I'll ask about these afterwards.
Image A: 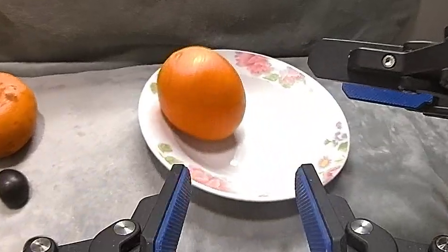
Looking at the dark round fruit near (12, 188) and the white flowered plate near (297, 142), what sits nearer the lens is the dark round fruit.
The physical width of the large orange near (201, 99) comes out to 0.066m.
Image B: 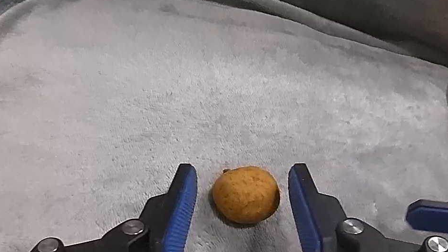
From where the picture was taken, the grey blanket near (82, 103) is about 0.142m away.
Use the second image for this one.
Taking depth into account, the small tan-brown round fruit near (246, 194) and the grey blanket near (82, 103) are 0.099m apart.
